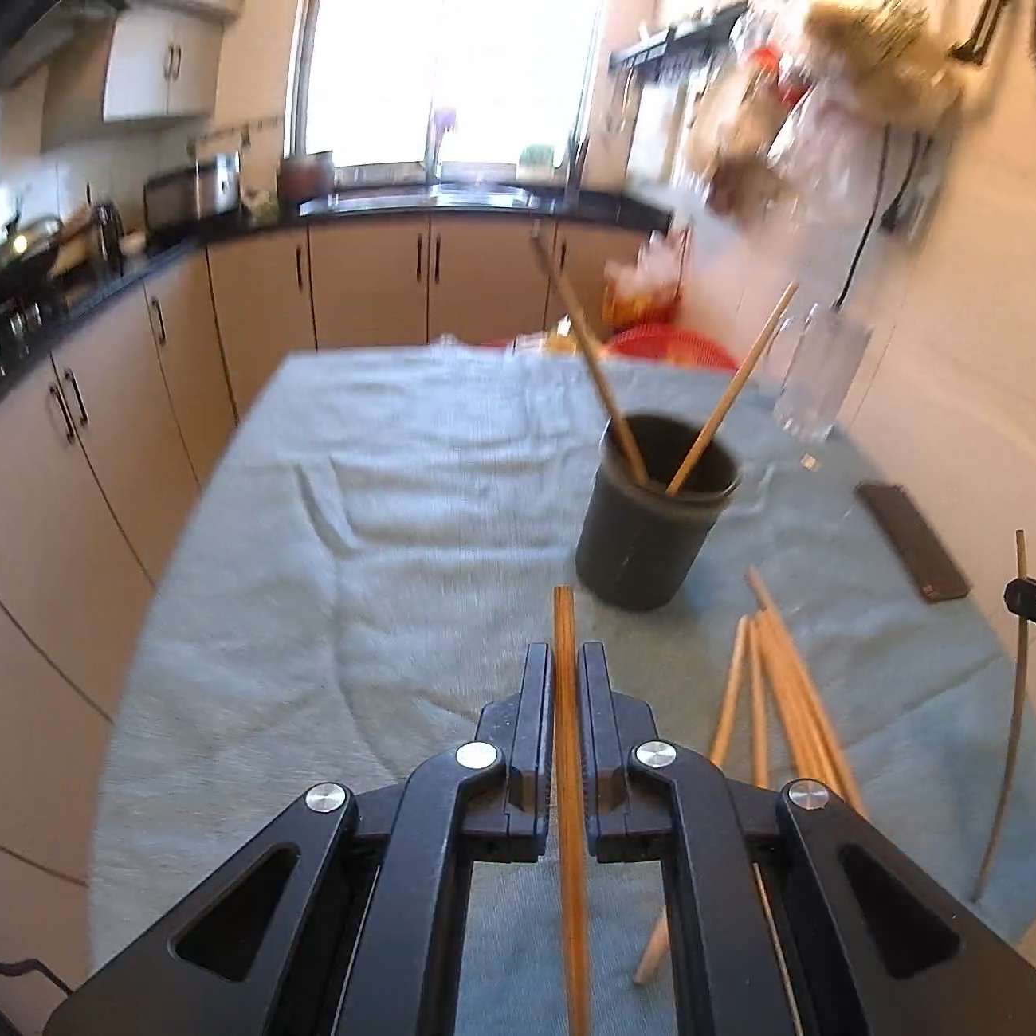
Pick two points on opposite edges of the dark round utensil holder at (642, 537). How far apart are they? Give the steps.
True size: about 12.3 cm
Opposite edges: (596, 596), (689, 424)
Apparent size = sqrt((689 - 596)^2 + (596 - 424)^2) = 196 px
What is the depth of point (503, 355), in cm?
55.5
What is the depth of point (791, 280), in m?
0.79
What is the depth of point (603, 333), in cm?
147.3
